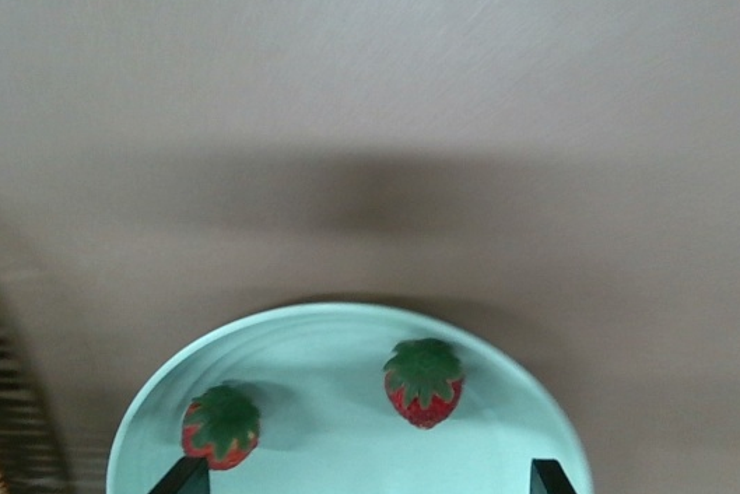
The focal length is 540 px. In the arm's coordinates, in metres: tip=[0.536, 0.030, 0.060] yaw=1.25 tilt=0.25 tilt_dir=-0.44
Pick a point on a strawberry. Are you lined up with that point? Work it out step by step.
Strawberry: at (424, 374)
Going straight down, the gripper lands at: (382, 384)
Gap right in the image ≈ 0.016 m
Gap up in the image ≈ 0.006 m
Image right, in the arm's axes = (cos(yaw), sin(yaw)) = (cos(1.25), sin(1.25)) = (0.315, 0.949)
Image up, in the arm's axes = (-sin(yaw), cos(yaw)) = (-0.949, 0.315)
Move = gap right × image right + gap up × image up = 0.016 × (0.315, 0.949) + 0.006 × (-0.949, 0.315) = (-0.001, 0.017) m
New position = tip + move = (0.536, 0.030) + (-0.001, 0.017) = (0.535, 0.047) m
Length of the move = √((-0.001)² + 0.017²) = 0.017 m
Lined up (within 0.02 m)? 0.017 < 0.02, so yes
